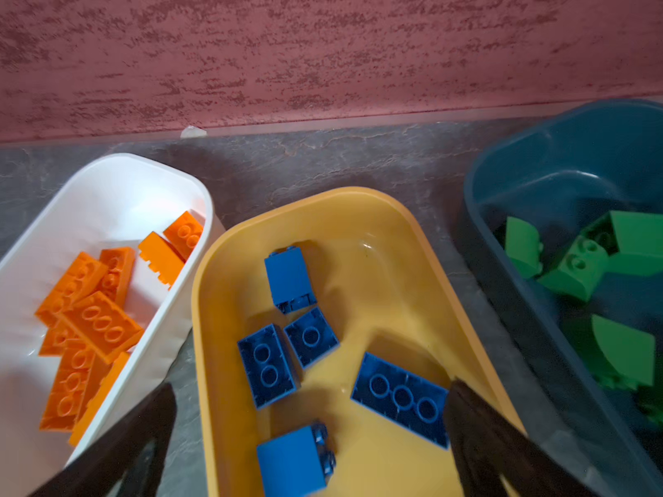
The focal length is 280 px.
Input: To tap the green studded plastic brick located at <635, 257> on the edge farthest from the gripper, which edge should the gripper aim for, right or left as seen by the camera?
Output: right
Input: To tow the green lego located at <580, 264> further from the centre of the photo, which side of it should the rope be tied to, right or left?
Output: right
